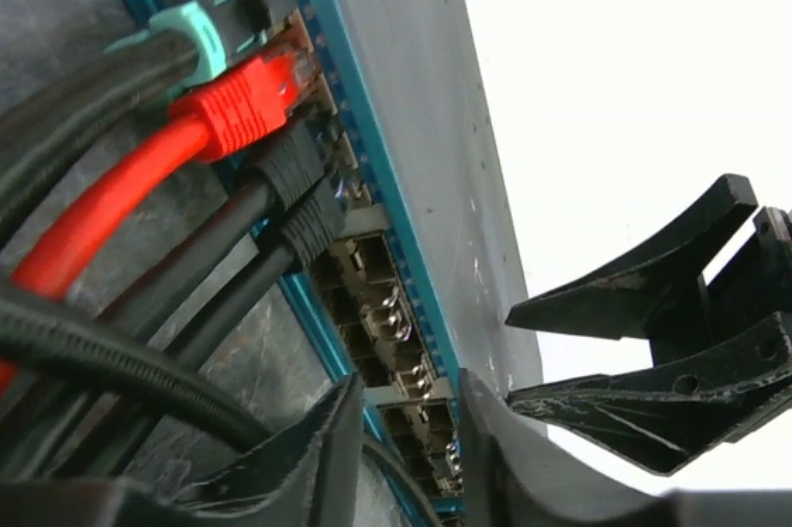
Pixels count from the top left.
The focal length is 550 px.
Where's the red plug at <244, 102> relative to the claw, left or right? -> left
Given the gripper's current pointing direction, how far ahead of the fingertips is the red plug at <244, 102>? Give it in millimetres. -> 14 millimetres
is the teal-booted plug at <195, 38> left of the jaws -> yep
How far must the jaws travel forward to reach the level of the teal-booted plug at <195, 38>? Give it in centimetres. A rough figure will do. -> 1 centimetre
